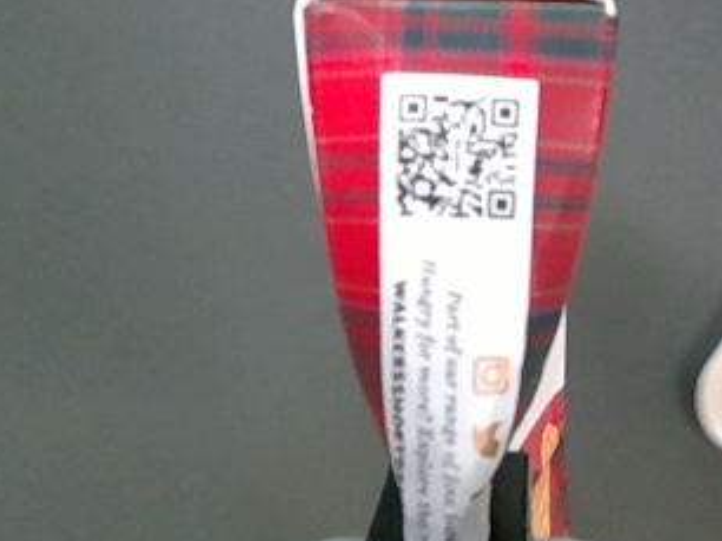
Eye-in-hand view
Operator: what depth is the surface at <397, 289> at
I need it in millimetres. Just the number.
Robot: 122
Operator: What distance separates the surface at <522, 459> from the camera (millimetres)? Just the number.
Robot: 149
Operator: What depth would a depth sensor at the camera report for the surface at <220, 29> (millimetres)? Just the number.
Robot: 483
Operator: Tell me how far into the scene the surface at <159, 426> sits, measured from the camera. I need it in millimetres. Just the number.
Robot: 544
Operator: I'm checking: the surface at <211, 428> further than 220 mm from the camera?
Robot: Yep
Operator: The surface at <260, 478> closer than 300 mm to the lens?
Robot: Nope
